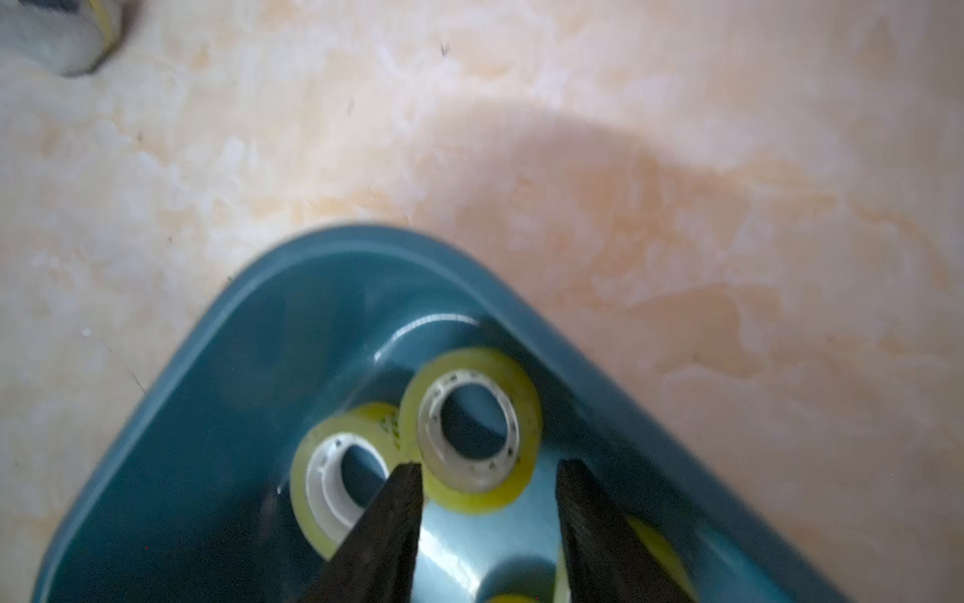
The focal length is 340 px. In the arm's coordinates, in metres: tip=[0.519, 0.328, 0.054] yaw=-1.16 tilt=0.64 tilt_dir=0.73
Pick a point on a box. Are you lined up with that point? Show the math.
Box: pixel (207, 343)
Spot straight below the gripper: (493, 473)
Offset right in the picture ≈ -0.060 m
Offset up in the picture ≈ 0.038 m
Picture right, in the arm's axes = (cos(yaw), sin(yaw)) = (cos(-1.16), sin(-1.16)) = (0.399, -0.917)
Picture up, in the arm's axes = (-sin(yaw), cos(yaw)) = (0.917, 0.399)
Move = offset right × picture right + offset up × picture up = -0.060 × (0.399, -0.917) + 0.038 × (0.917, 0.399) = (0.011, 0.070) m
Goal = tip + move = (0.519, 0.328) + (0.011, 0.070) = (0.530, 0.398) m
Distance to move = √(0.011² + 0.070²) = 0.071 m
Lined up (within 0.02 m)? 0.071 ≥ 0.02, so no
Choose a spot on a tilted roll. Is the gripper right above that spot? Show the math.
Tilted roll: pixel (473, 422)
Spot straight below the gripper: (493, 473)
Offset right in the picture ≈ -0.010 m
Offset up in the picture ≈ 0.013 m
Picture right, in the arm's axes = (cos(yaw), sin(yaw)) = (cos(-1.16), sin(-1.16)) = (0.399, -0.917)
Picture up, in the arm's axes = (-sin(yaw), cos(yaw)) = (0.917, 0.399)
Move = offset right × picture right + offset up × picture up = -0.010 × (0.399, -0.917) + 0.013 × (0.917, 0.399) = (0.008, 0.014) m
Goal = tip + move = (0.519, 0.328) + (0.008, 0.014) = (0.527, 0.342) m
Distance to move = √(0.008² + 0.014²) = 0.016 m
Lined up (within 0.02 m)? 0.016 < 0.02, so yes
